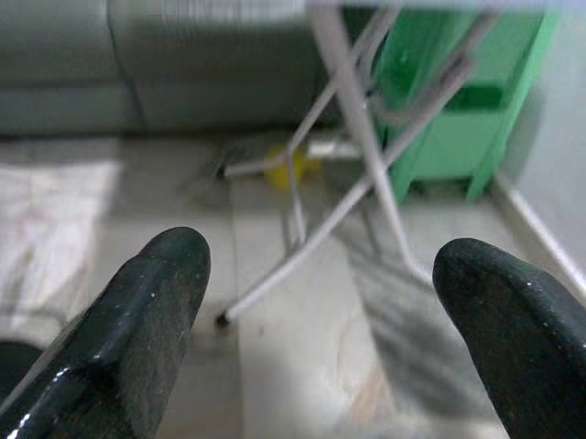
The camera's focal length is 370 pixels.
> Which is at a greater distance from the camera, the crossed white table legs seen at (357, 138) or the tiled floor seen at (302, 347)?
tiled floor
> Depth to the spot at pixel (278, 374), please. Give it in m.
0.781
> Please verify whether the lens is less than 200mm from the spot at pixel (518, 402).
yes
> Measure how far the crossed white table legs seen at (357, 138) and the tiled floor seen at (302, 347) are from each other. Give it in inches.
18.9
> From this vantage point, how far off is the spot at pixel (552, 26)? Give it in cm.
82.6
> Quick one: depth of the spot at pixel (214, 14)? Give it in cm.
94.7
